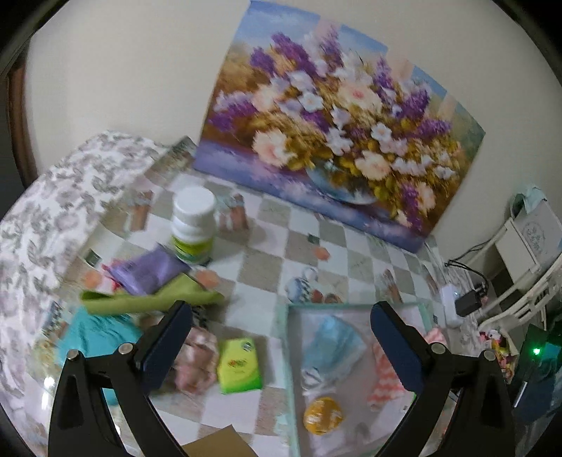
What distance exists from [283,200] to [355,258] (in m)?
0.191

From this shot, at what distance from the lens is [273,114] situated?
35.2 cm

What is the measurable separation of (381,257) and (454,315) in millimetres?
257

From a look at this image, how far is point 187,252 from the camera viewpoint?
262 millimetres

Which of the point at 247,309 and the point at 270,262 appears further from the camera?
the point at 270,262

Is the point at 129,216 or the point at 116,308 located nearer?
the point at 116,308

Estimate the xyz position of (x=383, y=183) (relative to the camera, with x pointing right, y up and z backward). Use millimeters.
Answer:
(220, 123, -410)

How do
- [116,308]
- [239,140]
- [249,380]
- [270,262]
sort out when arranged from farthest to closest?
1. [239,140]
2. [270,262]
3. [249,380]
4. [116,308]

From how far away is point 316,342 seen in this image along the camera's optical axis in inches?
10.10

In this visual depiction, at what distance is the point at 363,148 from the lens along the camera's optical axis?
374mm

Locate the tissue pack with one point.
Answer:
[239,366]

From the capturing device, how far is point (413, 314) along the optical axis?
1.168 ft

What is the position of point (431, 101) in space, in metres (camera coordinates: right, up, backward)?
(0.313, 0.289, -0.290)

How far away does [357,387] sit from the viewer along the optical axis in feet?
0.789

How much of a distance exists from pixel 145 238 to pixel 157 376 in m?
0.280

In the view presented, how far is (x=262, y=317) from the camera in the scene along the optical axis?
27.7cm

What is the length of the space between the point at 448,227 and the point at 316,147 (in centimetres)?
50.8

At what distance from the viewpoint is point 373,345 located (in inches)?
11.47
